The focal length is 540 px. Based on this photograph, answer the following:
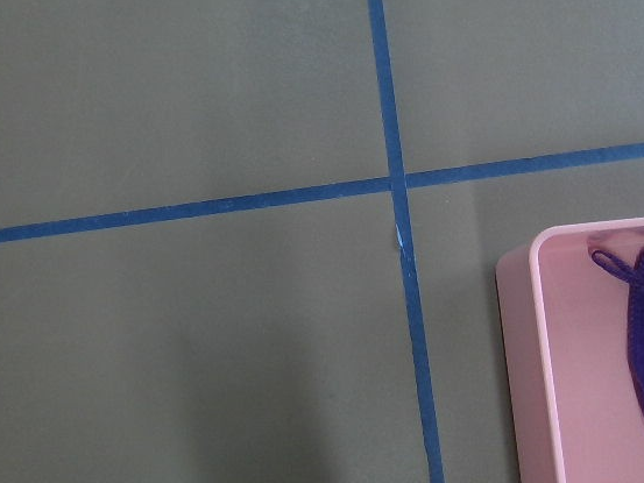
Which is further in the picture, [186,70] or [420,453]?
[186,70]

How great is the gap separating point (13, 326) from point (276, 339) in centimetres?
19.0

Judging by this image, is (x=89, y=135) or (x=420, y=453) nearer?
(x=420, y=453)

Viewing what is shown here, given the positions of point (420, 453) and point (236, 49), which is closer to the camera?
point (420, 453)

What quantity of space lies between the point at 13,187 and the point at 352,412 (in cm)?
29.1

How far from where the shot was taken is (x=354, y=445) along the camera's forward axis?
364 mm

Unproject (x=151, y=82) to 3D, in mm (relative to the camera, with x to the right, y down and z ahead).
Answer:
(-122, -115, 388)

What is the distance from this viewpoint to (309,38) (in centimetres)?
38.3

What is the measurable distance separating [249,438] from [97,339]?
12.8cm

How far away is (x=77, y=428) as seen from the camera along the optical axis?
377 mm

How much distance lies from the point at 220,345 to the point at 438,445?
0.535ft

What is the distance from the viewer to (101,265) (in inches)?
15.07

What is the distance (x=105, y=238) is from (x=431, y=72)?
10.14 inches

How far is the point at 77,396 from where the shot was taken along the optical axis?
378 mm

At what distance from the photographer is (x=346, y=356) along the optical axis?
1.209 feet

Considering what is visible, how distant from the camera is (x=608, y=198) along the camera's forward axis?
364 mm

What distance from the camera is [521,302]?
0.976 ft

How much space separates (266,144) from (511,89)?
0.572 feet

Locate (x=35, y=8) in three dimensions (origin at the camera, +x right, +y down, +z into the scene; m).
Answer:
(-0.211, -0.172, 0.397)

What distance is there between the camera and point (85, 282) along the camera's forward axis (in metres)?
0.383

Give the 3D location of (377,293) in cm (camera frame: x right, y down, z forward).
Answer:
(3.8, 3.6, 37.0)
